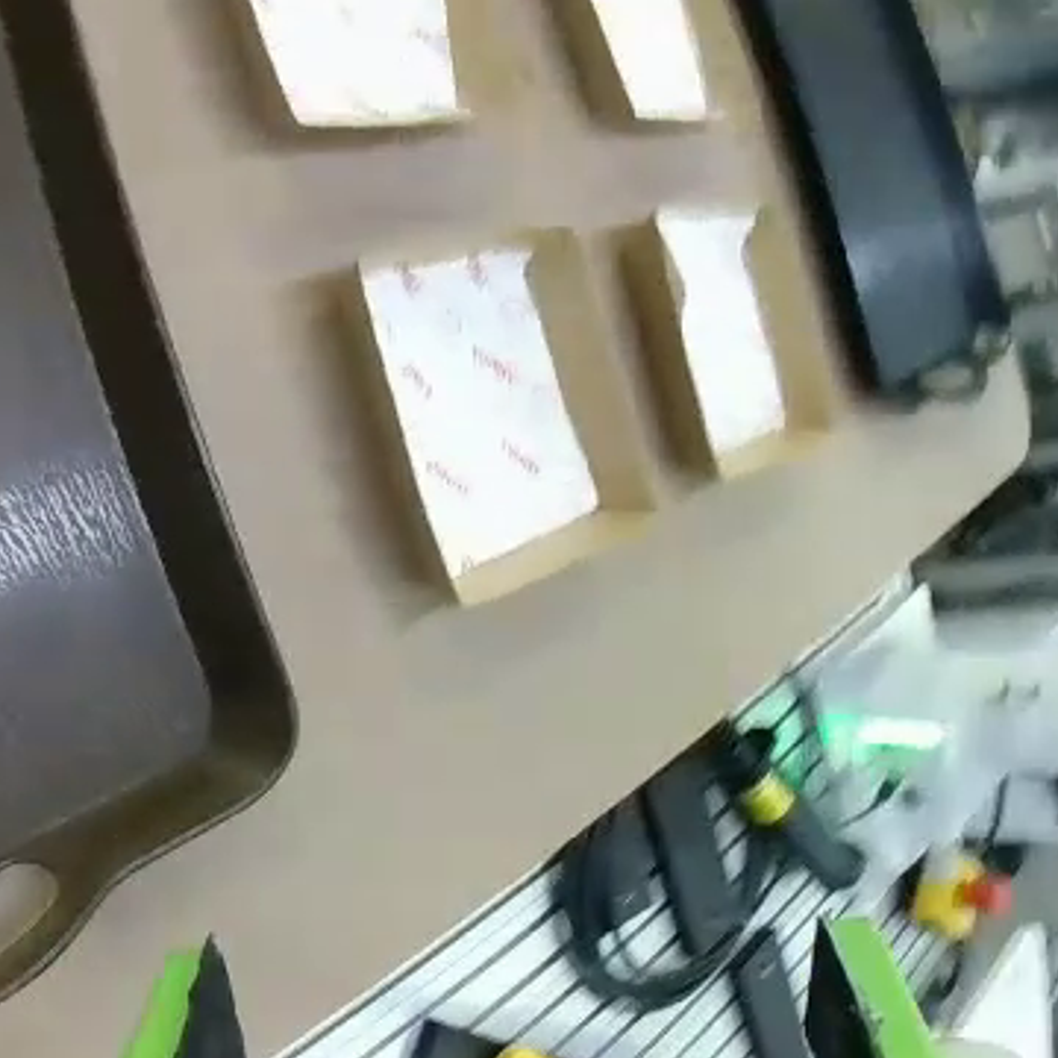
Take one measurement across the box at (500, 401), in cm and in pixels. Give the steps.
Physical span ~ 15.2 cm
Endpoints: (453, 247), (553, 570)
Span in pixels = sqrt((553 - 453)**2 + (570 - 247)**2) = 338 px
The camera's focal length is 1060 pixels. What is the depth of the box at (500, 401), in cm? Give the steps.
Depth = focal length * physical span / span in pixels = 1060 * 15.2 / 338 = 47.7 cm
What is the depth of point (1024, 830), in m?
2.19
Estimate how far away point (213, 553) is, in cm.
35.1
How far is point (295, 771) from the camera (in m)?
0.39
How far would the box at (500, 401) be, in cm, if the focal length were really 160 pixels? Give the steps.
Depth = focal length * physical span / span in pixels = 160 * 15.2 / 338 = 7.2 cm
